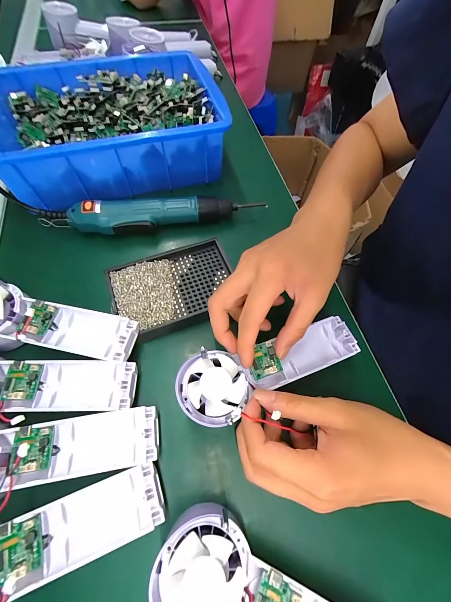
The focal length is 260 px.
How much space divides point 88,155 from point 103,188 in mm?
47

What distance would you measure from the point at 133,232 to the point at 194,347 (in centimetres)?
16.5

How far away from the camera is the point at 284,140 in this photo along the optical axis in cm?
93.0

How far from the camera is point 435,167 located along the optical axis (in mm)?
220

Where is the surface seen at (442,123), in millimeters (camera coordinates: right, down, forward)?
(178, -146, 210)

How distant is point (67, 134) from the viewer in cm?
35.2

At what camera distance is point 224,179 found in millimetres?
395

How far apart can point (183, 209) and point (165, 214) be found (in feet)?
0.075

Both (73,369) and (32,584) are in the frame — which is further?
(73,369)

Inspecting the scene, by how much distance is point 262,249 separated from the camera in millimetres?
221

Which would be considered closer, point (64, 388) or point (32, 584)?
point (32, 584)

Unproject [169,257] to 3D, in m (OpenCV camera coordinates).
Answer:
(-0.067, -0.051, 0.303)

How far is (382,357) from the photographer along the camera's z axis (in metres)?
0.331

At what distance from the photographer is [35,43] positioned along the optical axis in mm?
557

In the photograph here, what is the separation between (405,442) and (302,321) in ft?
0.355

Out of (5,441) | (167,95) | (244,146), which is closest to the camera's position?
(5,441)

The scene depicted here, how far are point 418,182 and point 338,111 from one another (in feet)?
4.392

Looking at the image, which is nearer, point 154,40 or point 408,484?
point 408,484

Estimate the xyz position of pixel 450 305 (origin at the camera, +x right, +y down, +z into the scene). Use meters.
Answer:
(0.227, 0.005, 0.257)

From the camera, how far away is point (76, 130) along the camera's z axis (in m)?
0.369

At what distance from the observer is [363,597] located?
0.629 feet

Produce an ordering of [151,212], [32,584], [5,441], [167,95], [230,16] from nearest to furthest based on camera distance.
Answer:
1. [32,584]
2. [5,441]
3. [151,212]
4. [167,95]
5. [230,16]

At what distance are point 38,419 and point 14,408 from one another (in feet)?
0.077
